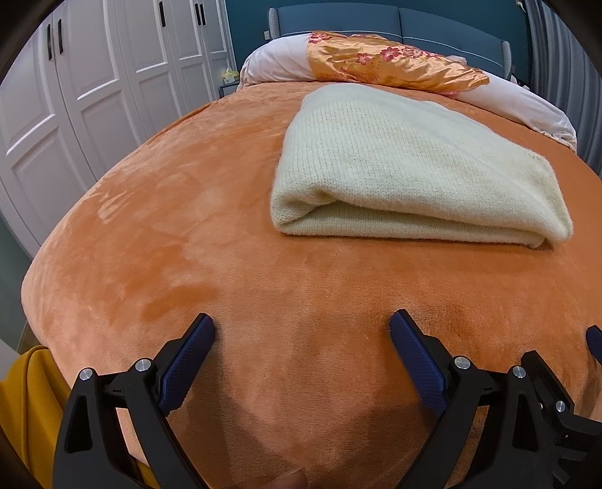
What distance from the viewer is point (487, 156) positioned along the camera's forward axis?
0.126 m

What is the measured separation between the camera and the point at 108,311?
0.376 ft

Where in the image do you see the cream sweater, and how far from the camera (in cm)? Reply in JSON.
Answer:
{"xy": [414, 169], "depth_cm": 11.5}

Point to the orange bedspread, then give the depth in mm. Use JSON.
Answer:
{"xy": [188, 233], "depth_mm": 161}

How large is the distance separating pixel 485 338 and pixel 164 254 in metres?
0.209

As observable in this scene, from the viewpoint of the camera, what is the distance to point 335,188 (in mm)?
116

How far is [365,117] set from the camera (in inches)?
5.38

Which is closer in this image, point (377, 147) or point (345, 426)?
point (345, 426)

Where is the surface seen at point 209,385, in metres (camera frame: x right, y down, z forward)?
(-0.043, 0.062, 0.089)

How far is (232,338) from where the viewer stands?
4.17 inches

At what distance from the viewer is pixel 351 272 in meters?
0.128

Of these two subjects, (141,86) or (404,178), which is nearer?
(404,178)

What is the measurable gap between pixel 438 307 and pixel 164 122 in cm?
153.9

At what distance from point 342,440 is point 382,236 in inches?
4.56

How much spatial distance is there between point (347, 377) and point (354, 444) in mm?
31

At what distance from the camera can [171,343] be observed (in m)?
0.081

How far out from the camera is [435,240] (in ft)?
0.456

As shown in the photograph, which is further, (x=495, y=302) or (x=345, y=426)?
(x=495, y=302)

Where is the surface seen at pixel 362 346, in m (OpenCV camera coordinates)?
(0.028, 0.043, 0.099)
